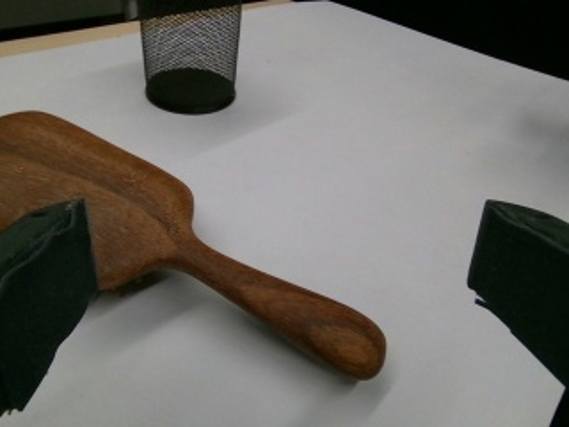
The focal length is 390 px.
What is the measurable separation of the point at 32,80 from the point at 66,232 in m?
0.34

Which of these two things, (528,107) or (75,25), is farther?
(75,25)

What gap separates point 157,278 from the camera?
7.92 inches

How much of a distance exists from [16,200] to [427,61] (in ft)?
1.62

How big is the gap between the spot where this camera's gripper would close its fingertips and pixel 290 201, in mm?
152

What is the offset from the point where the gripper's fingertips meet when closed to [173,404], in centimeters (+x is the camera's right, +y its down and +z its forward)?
(-4.8, 7.8, 4.5)

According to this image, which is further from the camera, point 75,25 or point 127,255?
point 75,25

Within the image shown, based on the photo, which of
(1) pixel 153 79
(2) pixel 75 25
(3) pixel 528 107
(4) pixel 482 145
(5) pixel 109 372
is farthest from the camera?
(2) pixel 75 25

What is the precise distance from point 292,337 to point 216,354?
0.04 metres

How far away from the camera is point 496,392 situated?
185 millimetres

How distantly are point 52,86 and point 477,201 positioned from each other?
369mm

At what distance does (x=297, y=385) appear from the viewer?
17.2 centimetres

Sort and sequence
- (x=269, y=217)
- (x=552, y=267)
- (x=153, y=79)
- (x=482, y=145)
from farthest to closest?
(x=482, y=145), (x=153, y=79), (x=269, y=217), (x=552, y=267)

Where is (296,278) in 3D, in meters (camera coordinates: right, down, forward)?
(0.006, 0.036, 0.216)

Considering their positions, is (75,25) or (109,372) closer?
(109,372)

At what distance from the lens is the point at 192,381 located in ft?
0.54

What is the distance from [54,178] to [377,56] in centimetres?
43.3

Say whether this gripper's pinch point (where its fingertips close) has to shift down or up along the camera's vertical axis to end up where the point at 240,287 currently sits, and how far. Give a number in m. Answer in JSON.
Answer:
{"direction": "down", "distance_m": 0.031}

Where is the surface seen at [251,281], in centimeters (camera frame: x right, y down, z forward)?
(-1.5, 3.1, 17.4)

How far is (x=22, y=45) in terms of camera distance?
17.10 inches

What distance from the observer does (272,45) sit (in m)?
0.47

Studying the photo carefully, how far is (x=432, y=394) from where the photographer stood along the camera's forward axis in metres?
0.18

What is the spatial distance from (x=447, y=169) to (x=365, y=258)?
0.14m

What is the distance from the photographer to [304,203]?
10.41 inches

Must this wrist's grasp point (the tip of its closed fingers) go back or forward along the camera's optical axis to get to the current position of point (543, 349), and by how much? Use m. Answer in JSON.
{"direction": "back", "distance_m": 0.035}

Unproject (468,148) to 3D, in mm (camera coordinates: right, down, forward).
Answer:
(163, -58, 353)

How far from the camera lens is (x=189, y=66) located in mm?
304
